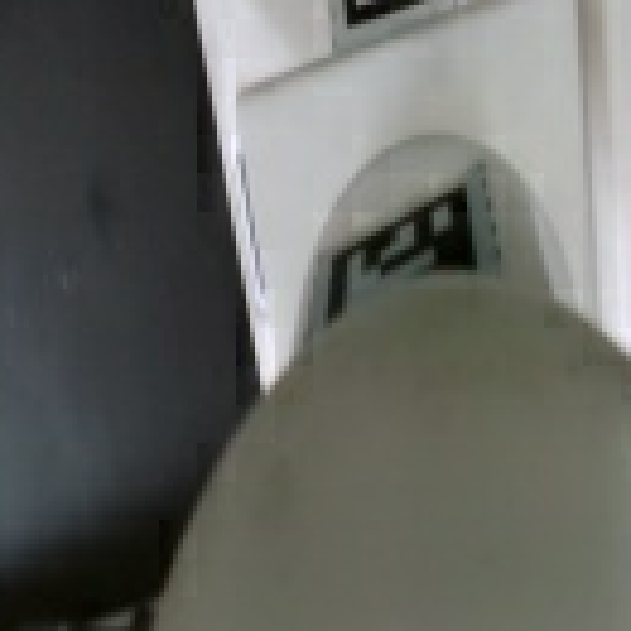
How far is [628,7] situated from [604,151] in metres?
0.020

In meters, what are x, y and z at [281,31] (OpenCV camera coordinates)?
(-0.007, -0.034, 0.164)

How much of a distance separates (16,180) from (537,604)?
0.164 metres

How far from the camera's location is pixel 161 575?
0.220 metres

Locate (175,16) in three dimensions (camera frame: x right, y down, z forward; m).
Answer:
(-0.033, -0.040, 0.184)

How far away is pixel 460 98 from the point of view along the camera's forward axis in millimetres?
122

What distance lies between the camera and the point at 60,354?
0.205 meters

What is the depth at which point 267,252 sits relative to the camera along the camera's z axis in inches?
5.12

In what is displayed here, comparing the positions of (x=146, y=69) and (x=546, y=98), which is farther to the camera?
(x=146, y=69)

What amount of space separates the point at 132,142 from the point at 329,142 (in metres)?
0.082

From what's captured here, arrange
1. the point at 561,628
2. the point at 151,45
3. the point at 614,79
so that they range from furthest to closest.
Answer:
the point at 151,45 → the point at 614,79 → the point at 561,628

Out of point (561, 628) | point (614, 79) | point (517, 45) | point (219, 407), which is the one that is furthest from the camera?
point (219, 407)

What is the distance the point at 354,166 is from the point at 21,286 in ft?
0.363

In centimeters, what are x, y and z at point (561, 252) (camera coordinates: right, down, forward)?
(4.2, -0.6, 12.6)

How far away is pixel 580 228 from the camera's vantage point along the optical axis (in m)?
0.125

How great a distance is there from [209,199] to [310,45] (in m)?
0.044

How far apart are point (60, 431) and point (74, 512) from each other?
0.014m

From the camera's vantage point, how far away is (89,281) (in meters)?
0.200

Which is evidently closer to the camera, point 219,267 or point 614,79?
point 614,79

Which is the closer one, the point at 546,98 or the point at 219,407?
the point at 546,98

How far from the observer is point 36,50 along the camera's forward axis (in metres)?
0.188

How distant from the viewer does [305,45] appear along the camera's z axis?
163 millimetres

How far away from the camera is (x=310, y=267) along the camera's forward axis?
12.8 cm
